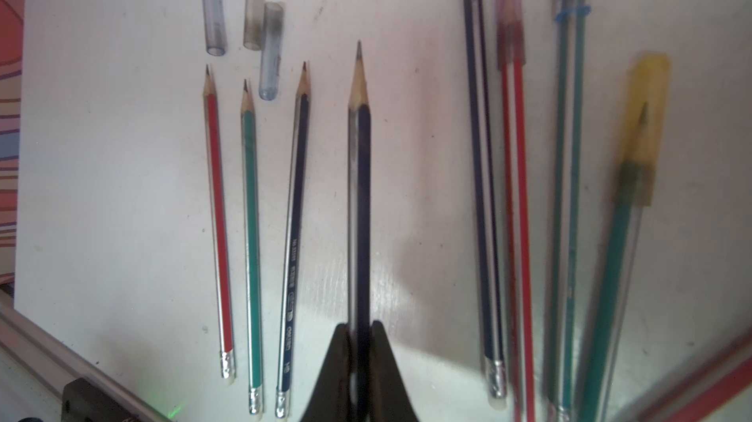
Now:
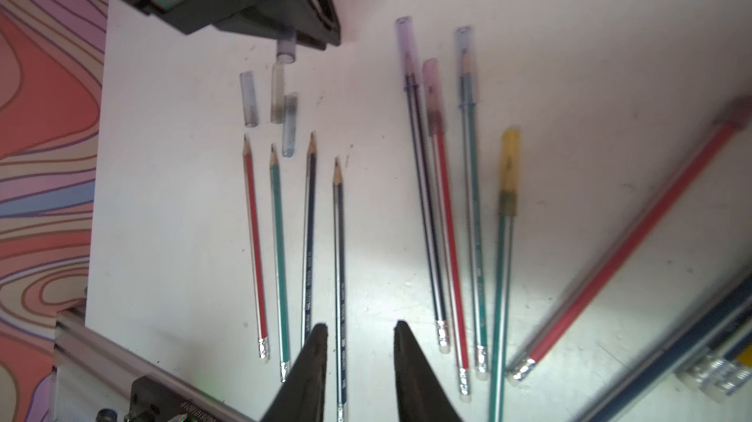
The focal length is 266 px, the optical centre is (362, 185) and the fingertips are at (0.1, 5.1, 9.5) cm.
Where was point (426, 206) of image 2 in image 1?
[486, 182]
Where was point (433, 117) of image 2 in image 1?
[509, 35]
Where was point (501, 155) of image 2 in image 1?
[624, 103]
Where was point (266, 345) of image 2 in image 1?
[232, 361]
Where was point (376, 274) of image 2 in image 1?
[392, 279]
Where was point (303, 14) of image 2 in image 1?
out of view
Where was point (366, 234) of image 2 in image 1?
[380, 219]
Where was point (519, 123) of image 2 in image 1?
[661, 50]
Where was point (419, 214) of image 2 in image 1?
[470, 194]
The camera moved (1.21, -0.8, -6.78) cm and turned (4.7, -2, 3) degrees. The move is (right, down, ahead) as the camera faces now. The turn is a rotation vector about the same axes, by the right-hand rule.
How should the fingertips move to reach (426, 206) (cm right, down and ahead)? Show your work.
Same point in image 1: (486, 182)
Lens distortion: small
With the camera's turn undone = (486, 182) rotated by (-4.7, 2, -3) degrees = (498, 197)
Shift in x = 498 - 426 = 72 px
Pixels from centre = 498 - 362 = 136 px
Depth = (focal length × move right - pixels from centre × move ahead) / shift = (266 × 1.21 - 136 × (-6.78)) / 72 = (321.86 - (-922.08)) / 72 = 1243.94 / 72 = 17.3 cm
Right of the camera = (x - centre x) × depth / focal length = (426 - 362) × 17.3 / 266 = 4.2 cm
Down from the camera = (y - centre y) × depth / focal length = (206 - 185) × 17.3 / 266 = 1.4 cm
Offset = (right, down, depth) - fingertips = (4.2, 1.4, 17.3) - (0.1, 5.1, 9.5) = (4.1, -3.7, 7.8) cm
Between the fingers? no
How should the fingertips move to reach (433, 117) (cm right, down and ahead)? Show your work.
Same point in image 1: (509, 35)
Lens distortion: small
With the camera's turn undone = (509, 35) rotated by (-4.7, 2, -3) degrees = (507, 53)
Shift in x = 507 - 433 = 74 px
Pixels from centre = 507 - 362 = 145 px
Depth = (focal length × move right - pixels from centre × move ahead) / shift = (266 × 1.21 - 145 × (-6.78)) / 74 = (321.86 - (-983.1)) / 74 = 1304.96 / 74 = 17.6 cm
Right of the camera ≈ 4.7 cm
Down from the camera ≈ -4.2 cm
Offset = (right, down, depth) - fingertips = (4.7, -4.2, 17.6) - (0.1, 5.1, 9.5) = (4.6, -9.3, 8.1) cm
Between the fingers? no
